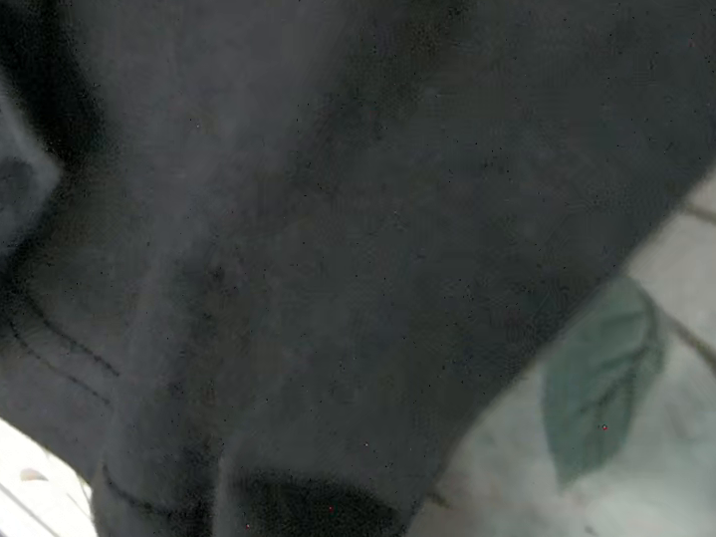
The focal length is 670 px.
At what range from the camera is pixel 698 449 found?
9.0 centimetres

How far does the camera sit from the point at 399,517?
0.105m

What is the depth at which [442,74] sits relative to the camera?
0.247 feet

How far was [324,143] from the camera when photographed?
8.0 cm

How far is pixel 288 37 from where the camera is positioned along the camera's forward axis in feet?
0.239

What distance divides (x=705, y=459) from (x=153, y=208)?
2.93 inches

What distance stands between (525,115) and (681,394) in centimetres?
3.6

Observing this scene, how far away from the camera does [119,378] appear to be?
0.111 metres

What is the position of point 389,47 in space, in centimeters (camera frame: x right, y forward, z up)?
(0.3, 7.3, 2.3)

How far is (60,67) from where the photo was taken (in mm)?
87

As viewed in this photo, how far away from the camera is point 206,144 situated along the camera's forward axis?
84 mm

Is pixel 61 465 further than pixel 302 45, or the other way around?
pixel 61 465

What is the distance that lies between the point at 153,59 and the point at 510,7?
0.145 ft

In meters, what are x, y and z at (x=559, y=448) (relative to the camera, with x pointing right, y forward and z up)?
(0.025, 0.097, -0.021)

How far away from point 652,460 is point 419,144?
0.046 m

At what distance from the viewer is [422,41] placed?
0.073m

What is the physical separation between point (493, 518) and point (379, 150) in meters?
0.053

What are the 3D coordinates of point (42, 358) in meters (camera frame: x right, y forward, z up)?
(-0.058, 0.118, -0.015)

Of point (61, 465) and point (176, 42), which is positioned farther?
point (61, 465)

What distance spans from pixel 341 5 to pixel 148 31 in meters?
0.028
